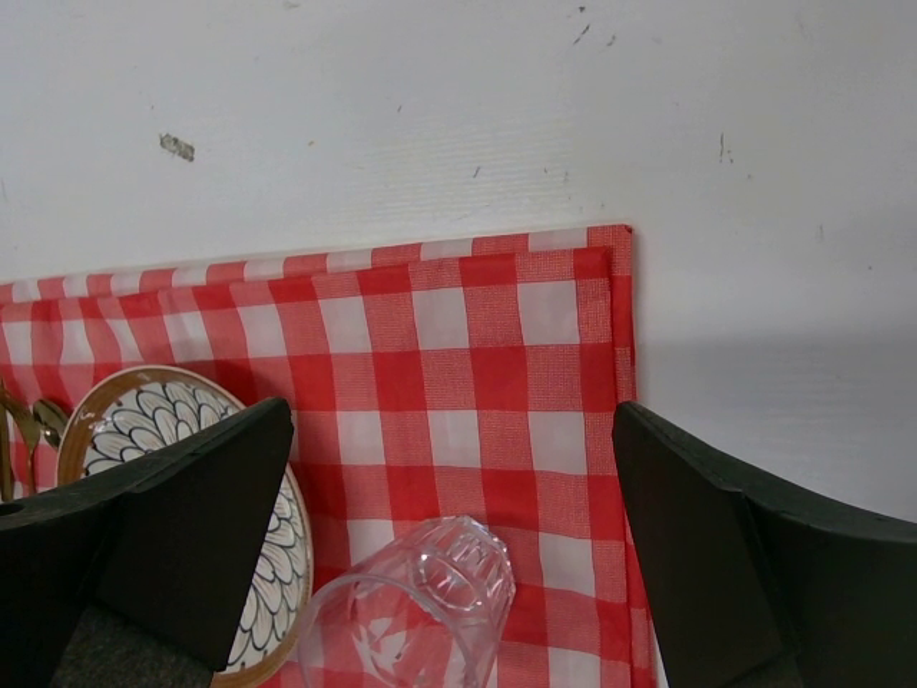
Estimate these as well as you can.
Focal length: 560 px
Q: Is the plate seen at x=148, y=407 positioned to the left or right of the gripper in this frame?
A: left
Q: What's the camera depth reading for the plate?
A: roughly 36.0 cm
